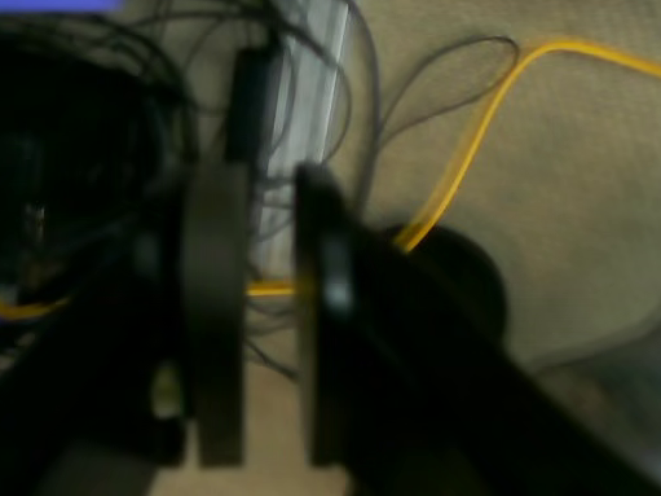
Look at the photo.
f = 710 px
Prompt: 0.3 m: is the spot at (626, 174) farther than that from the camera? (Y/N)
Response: Y

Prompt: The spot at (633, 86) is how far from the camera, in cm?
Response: ~69.8 cm

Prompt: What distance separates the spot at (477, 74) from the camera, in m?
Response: ~0.723 m

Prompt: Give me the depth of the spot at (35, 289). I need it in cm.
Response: ~62.9 cm

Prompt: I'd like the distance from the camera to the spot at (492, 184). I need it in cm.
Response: ~75.5 cm

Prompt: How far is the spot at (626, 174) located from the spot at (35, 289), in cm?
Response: ~57.7 cm

